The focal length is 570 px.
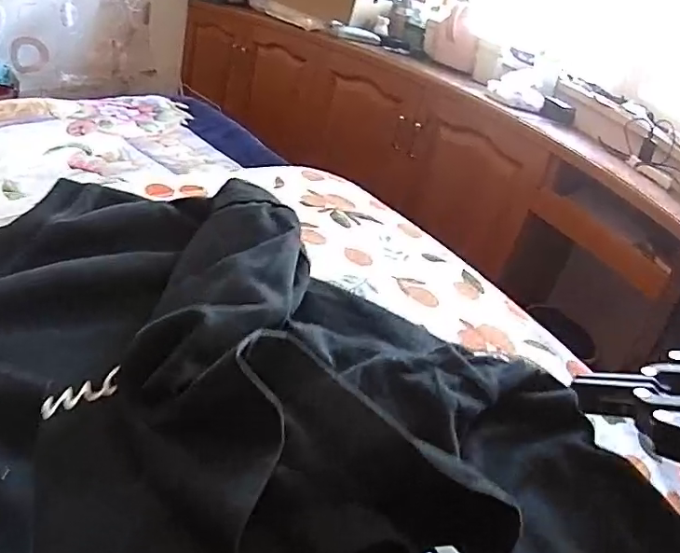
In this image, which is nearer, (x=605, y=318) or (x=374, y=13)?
(x=605, y=318)

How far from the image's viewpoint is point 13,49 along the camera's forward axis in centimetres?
162.4

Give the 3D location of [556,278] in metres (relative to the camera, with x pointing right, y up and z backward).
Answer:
(0.631, 0.020, -1.587)

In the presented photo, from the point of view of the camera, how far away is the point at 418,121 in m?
1.49

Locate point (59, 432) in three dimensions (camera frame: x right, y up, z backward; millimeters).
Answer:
(-99, -54, -181)

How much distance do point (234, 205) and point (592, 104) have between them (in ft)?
4.90

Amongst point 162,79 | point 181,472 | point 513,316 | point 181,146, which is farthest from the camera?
point 162,79

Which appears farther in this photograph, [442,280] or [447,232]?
[447,232]

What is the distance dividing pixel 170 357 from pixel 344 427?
0.232 feet

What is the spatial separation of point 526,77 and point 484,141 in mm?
287

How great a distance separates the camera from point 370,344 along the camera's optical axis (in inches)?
10.90

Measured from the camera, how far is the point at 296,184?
44.0 centimetres

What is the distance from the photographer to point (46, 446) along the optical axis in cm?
17.4

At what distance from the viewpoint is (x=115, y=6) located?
1.78 m

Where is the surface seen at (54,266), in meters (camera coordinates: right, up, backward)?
(-0.128, 0.008, -0.240)

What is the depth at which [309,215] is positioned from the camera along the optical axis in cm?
39.6

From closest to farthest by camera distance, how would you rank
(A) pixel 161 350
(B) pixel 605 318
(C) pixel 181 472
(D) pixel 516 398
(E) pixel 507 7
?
(C) pixel 181 472 → (A) pixel 161 350 → (D) pixel 516 398 → (B) pixel 605 318 → (E) pixel 507 7

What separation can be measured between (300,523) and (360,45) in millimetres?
1610

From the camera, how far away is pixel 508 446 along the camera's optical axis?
0.832ft

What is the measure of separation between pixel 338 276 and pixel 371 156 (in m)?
1.33

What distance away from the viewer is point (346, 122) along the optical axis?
1.65 meters

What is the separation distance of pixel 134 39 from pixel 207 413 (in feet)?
6.75

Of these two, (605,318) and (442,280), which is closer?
(442,280)
